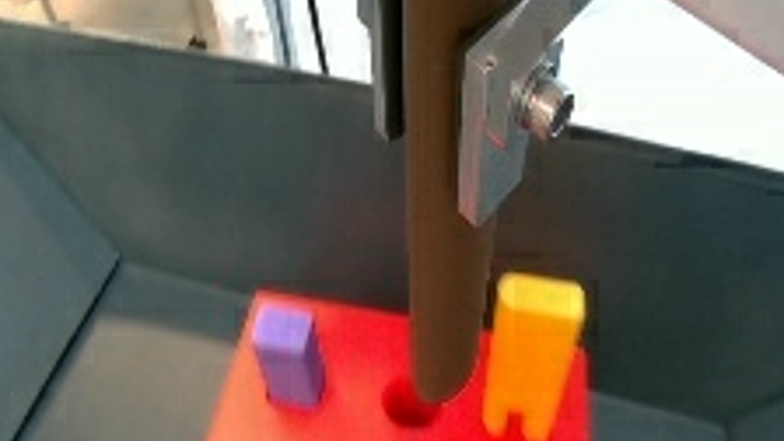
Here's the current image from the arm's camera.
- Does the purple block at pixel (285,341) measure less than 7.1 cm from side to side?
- Yes
